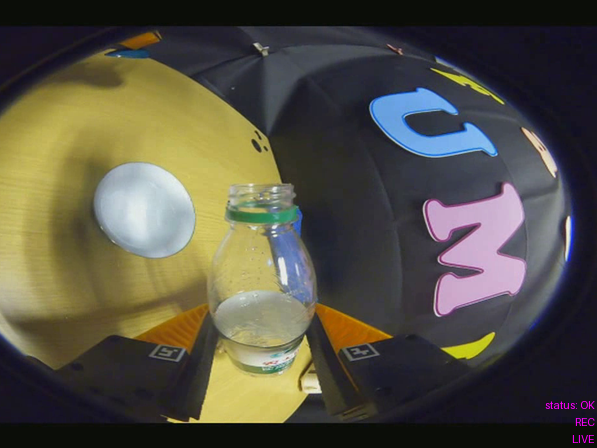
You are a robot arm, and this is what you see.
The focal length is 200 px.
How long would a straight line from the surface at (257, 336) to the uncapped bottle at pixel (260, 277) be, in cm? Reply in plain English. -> The segment joining the surface at (257, 336) and the uncapped bottle at pixel (260, 277) has a length of 4.3 centimetres.
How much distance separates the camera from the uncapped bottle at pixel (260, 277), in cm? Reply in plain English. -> From where the picture was taken, the uncapped bottle at pixel (260, 277) is about 9.1 centimetres away.
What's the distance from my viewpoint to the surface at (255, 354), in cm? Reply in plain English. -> The camera is separated from the surface at (255, 354) by 9.4 centimetres.
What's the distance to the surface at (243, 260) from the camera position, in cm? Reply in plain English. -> The distance between the lens and the surface at (243, 260) is 9.1 centimetres.
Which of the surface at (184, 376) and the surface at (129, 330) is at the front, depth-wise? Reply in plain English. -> Of the surface at (184, 376) and the surface at (129, 330), the lower depth value goes to the surface at (184, 376).
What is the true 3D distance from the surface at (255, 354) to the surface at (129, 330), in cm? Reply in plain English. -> The real-world distance between the surface at (255, 354) and the surface at (129, 330) is approximately 9.8 centimetres.
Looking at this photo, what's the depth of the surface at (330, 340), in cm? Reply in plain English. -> The range from the camera to the surface at (330, 340) is 8.8 centimetres.
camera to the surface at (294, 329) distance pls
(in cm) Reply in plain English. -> From where the picture was taken, the surface at (294, 329) is about 10.0 centimetres away.
